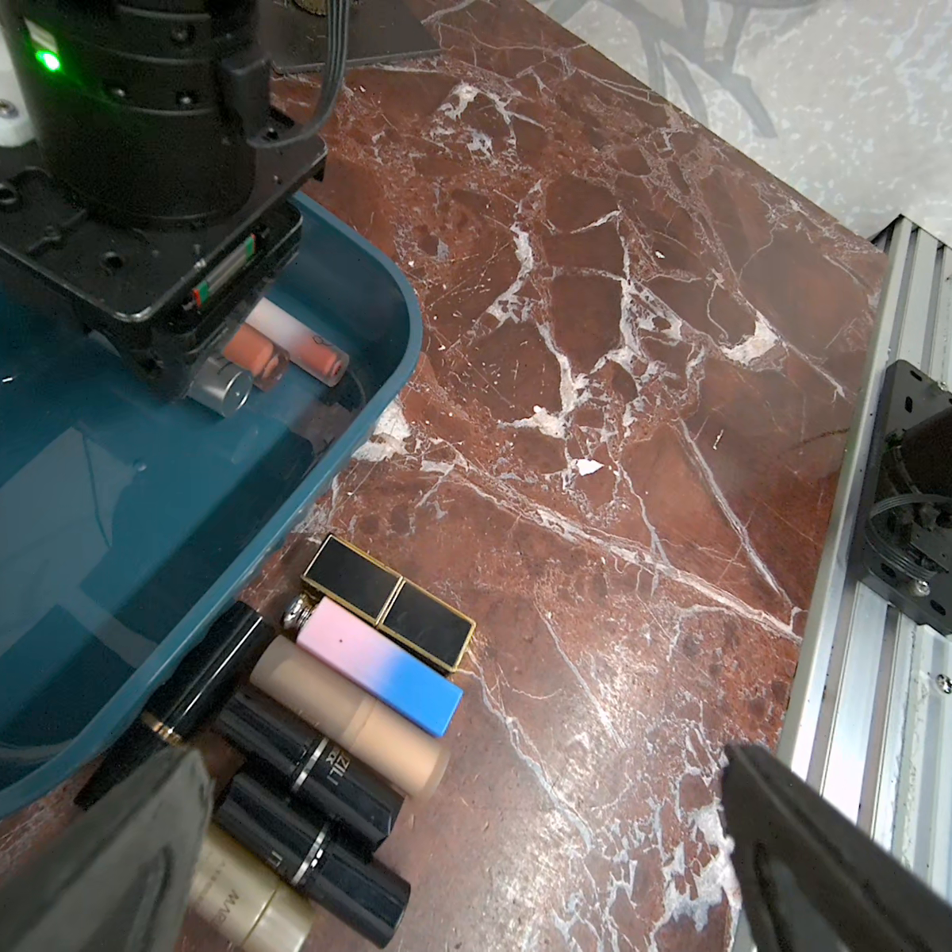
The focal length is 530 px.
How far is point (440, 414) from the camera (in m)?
0.300
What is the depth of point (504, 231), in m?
0.378
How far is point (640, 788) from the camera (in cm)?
24.3
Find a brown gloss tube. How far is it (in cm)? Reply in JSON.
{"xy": [339, 708], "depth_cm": 21.0}
